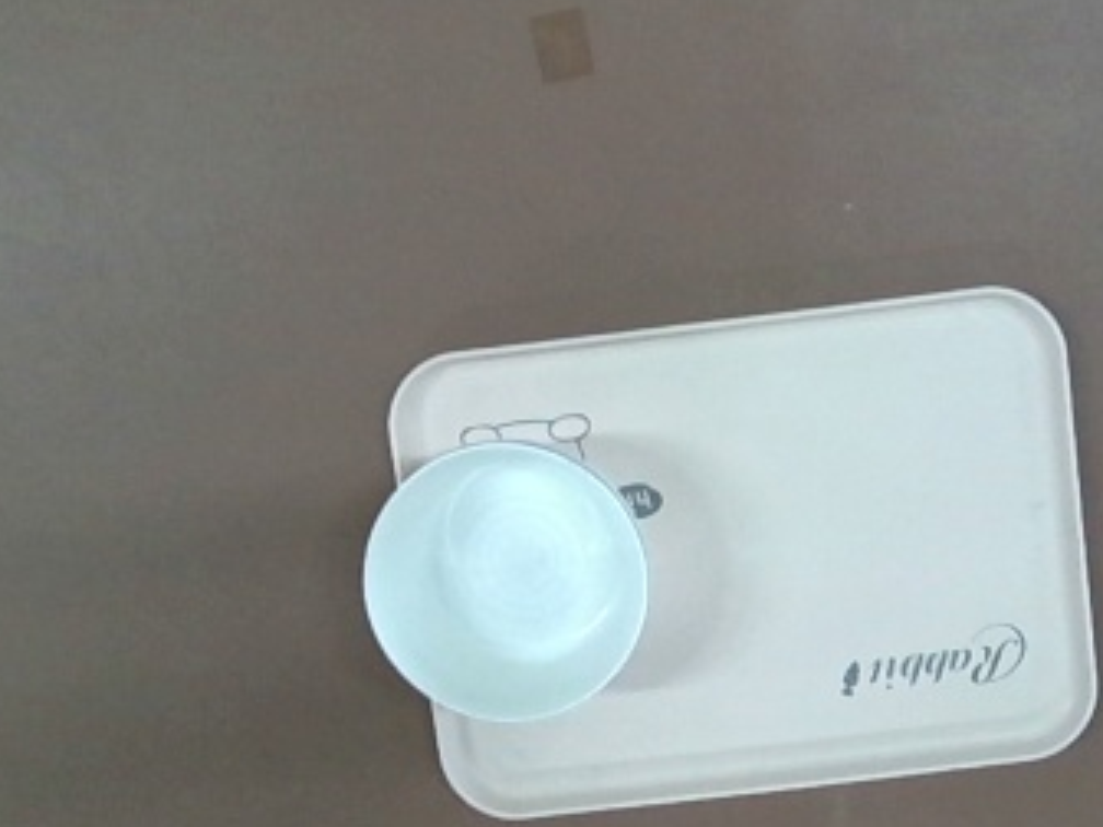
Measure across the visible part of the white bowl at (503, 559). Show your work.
Physical size: about 11.8 cm
Edge pixels: (362, 582), (645, 582)
Apparent size = 645 - 362 = 283 px
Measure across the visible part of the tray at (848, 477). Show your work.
Physical size: about 22.0 cm
Edge pixels: (719, 324), (776, 789)
Apparent size = sqrt((776 - 719)^2 + (789 - 324)^2) = 468 px
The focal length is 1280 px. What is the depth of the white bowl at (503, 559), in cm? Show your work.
Depth = focal length * physical size / apparent size = 1280 * 11.8 / 283 = 53.4 cm
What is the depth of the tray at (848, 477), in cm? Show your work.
Depth = focal length * physical size / apparent size = 1280 * 22.0 / 468 = 60.2 cm
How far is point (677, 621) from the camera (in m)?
0.59
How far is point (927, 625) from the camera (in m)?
0.59
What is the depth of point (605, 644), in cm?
55.4
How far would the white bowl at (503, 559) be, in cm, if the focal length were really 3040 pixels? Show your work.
Depth = focal length * physical size / apparent size = 3040 * 11.8 / 283 = 126.8 cm
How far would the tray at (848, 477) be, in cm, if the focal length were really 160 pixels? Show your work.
Depth = focal length * physical size / apparent size = 160 * 22.0 / 468 = 7.5 cm
